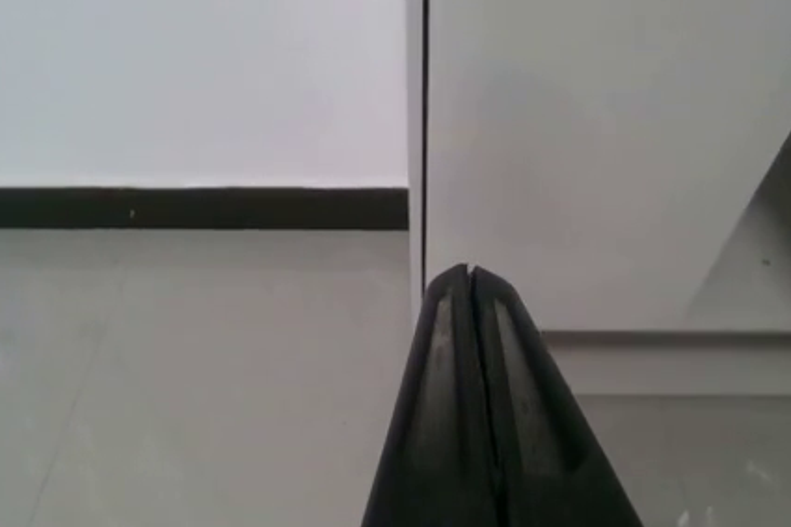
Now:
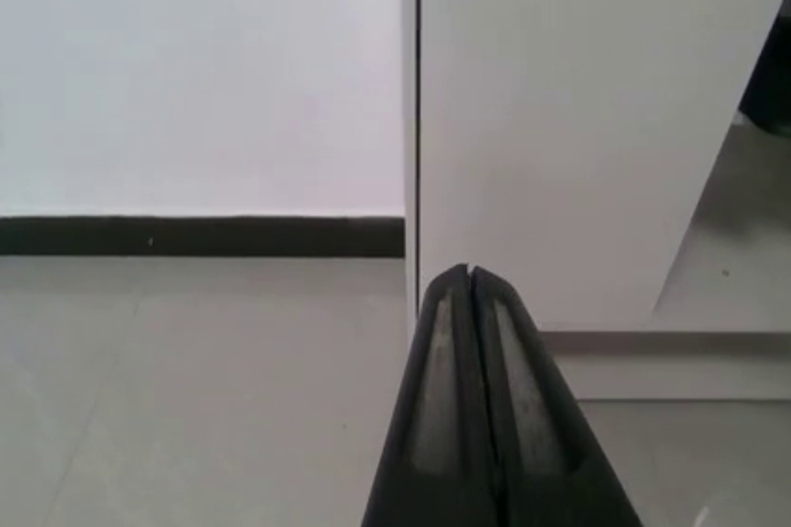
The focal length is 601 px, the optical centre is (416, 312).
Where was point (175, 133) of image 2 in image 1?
[149, 96]
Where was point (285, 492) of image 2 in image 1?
[279, 499]
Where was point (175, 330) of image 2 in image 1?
[159, 315]
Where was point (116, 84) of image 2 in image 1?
[78, 41]
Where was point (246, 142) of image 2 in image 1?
[230, 106]
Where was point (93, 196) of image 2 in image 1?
[64, 166]
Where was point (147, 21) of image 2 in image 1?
out of view
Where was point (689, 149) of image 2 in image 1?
[747, 140]
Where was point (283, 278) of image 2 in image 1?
[276, 255]
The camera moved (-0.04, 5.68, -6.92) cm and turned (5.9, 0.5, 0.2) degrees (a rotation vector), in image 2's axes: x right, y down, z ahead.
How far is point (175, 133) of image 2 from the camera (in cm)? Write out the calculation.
Match in image 1: (149, 96)
Lens distortion: small
With the camera's turn undone = (149, 96) rotated by (-5.9, -0.5, -0.2) degrees = (150, 164)
Shift in y = 164 − 133 = 31 px
Pixels from centre = 164 − 312 = -148 px
Depth = (focal length × move down − pixels from centre × move ahead) ÷ shift = (601 × 5.68 − (-148) × (-6.92)) ÷ 31 = (3413.68 − 1024.16) ÷ 31 = 2389.52 ÷ 31 = 77.1 cm
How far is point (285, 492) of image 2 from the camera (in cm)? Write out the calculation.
Match in image 1: (279, 499)
Lens distortion: small
With the camera's turn undone = (279, 499) rotated by (-5.9, -0.5, -0.2) degrees = (269, 570)
Shift in y = 570 − 492 = 78 px
Pixels from centre = 570 − 312 = 258 px
Depth = (focal length × move down − pixels from centre × move ahead) ÷ shift = (601 × 5.68 − 258 × (-6.92)) ÷ 78 = (3413.68 − (-1785.36)) ÷ 78 = 5199.04 ÷ 78 = 66.7 cm
